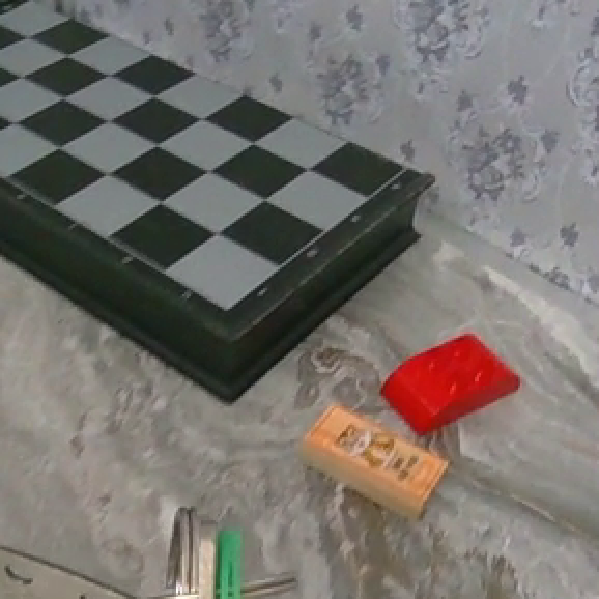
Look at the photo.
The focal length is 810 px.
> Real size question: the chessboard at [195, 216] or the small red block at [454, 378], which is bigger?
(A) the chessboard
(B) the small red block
(A) the chessboard
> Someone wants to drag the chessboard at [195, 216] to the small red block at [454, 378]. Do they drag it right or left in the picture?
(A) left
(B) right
(B) right
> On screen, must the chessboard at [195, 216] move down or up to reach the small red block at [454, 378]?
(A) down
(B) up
(A) down
